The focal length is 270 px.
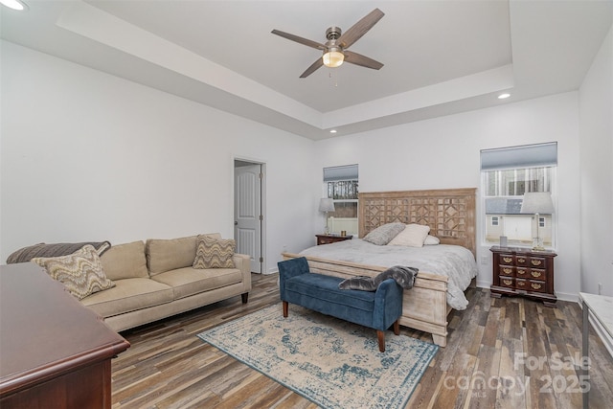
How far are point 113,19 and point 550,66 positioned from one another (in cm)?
456

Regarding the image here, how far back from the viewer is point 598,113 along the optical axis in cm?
277

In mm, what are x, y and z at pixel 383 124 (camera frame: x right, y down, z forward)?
(1420, -1482, 4988)

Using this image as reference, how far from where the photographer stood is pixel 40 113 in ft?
9.08

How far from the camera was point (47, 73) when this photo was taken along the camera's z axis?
2.80m

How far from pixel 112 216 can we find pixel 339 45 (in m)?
3.14

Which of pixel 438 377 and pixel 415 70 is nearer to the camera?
pixel 438 377

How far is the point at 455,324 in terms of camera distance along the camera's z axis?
9.62 ft

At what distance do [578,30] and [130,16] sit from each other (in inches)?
161

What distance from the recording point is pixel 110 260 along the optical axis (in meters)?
2.92

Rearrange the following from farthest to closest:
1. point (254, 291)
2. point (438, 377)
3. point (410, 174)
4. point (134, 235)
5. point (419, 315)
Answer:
point (410, 174) → point (254, 291) → point (134, 235) → point (419, 315) → point (438, 377)

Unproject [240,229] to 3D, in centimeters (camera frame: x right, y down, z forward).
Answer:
(-133, 50, 547)

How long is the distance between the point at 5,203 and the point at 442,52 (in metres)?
4.86

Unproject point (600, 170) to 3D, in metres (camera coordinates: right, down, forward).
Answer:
(3.00, -0.35, 2.77)

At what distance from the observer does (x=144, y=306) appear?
2.64m

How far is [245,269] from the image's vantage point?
360 cm

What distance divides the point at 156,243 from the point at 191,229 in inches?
25.6

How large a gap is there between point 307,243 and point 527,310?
12.6 feet

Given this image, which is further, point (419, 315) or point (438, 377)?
point (419, 315)

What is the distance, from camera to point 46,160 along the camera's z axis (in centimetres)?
279

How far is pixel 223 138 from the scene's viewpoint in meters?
4.39

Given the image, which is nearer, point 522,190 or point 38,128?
point 38,128

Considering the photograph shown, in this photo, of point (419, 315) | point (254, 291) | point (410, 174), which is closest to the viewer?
point (419, 315)
